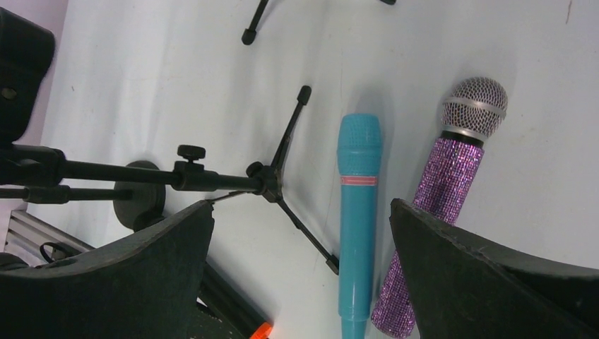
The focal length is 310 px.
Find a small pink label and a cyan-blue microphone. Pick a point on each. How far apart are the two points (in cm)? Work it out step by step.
Small pink label: at (352, 180), depth ≈ 29.3 cm
Cyan-blue microphone: at (360, 144), depth ≈ 28.8 cm
Offset across the image ≈ 3.5 cm
Depth offset = 29.3 - 28.8 = 0.5 cm
Straight-line distance = sqrt(offset across the image^2 + depth offset^2) = sqrt(3.5^2 + 0.5^2) = 3.5 cm
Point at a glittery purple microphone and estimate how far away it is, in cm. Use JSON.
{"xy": [475, 105], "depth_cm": 24.3}
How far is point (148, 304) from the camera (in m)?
0.086
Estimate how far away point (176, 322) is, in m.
0.105
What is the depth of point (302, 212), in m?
0.356
